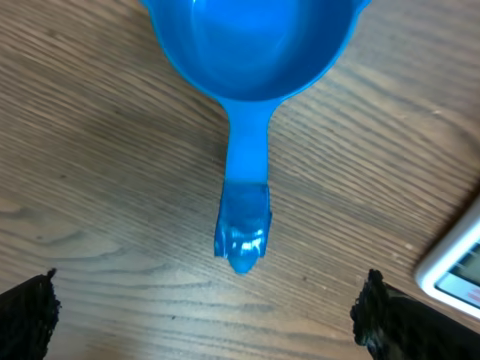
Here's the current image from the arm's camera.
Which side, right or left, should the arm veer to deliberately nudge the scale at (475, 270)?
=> right
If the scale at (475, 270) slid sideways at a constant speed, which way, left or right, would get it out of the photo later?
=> left
